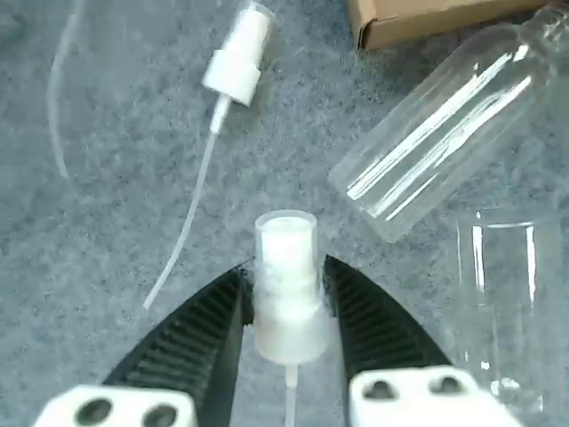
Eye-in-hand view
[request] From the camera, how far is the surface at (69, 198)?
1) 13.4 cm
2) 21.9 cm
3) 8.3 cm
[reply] 2)
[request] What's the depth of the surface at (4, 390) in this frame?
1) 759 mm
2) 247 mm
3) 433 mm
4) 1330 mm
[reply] 2)
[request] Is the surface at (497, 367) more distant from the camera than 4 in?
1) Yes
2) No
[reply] 1)
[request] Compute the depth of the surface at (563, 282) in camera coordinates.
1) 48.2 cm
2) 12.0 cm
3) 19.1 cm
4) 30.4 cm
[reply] 3)
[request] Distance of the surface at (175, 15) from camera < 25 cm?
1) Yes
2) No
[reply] 1)
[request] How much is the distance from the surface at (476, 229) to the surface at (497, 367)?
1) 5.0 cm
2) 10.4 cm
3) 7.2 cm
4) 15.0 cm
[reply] 3)
